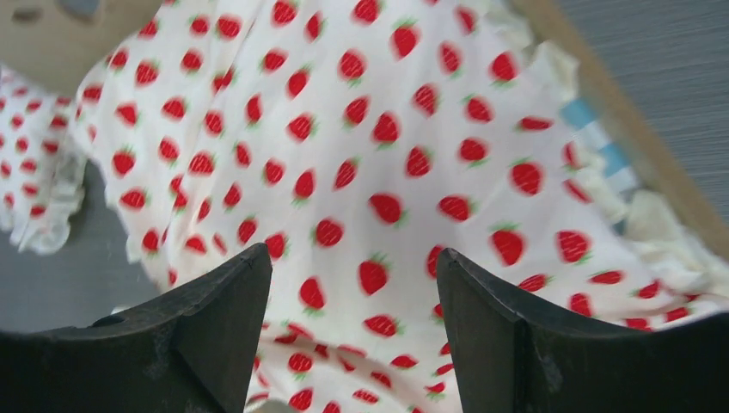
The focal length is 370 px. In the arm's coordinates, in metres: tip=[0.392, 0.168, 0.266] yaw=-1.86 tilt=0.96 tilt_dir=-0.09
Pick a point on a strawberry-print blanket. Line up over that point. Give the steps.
Strawberry-print blanket: at (338, 131)
Going straight down, the gripper lands at: (375, 251)
Offset right in the image ≈ -0.025 m
Offset up in the image ≈ 0.067 m
Image right, in the arm's axes = (cos(yaw), sin(yaw)) = (cos(-1.86), sin(-1.86)) = (-0.285, -0.958)
Image up, in the arm's axes = (-sin(yaw), cos(yaw)) = (0.958, -0.285)
Move = offset right × image right + offset up × image up = -0.025 × (-0.285, -0.958) + 0.067 × (0.958, -0.285) = (0.071, 0.005) m
Goal = tip + move = (0.392, 0.168) + (0.071, 0.005) = (0.463, 0.173) m
Length of the move = √(0.071² + 0.005²) = 0.071 m
Lined up already (within 0.02 m)? 0.071 ≥ 0.02, so no
